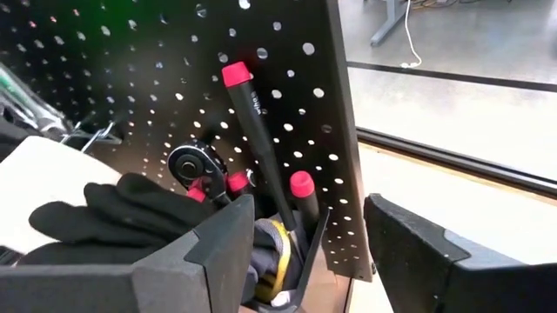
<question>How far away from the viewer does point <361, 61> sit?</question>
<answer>~2.322 m</answer>
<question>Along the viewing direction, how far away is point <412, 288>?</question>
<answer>~0.074 m</answer>
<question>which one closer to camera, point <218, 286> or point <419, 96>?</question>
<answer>point <218, 286></answer>
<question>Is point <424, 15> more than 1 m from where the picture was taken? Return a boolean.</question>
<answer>true</answer>
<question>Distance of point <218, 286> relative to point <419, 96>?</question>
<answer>~2.021 m</answer>
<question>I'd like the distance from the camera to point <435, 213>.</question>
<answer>~0.387 m</answer>
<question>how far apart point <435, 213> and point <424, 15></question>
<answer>~2.811 m</answer>
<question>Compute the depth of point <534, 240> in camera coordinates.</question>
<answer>~0.331 m</answer>
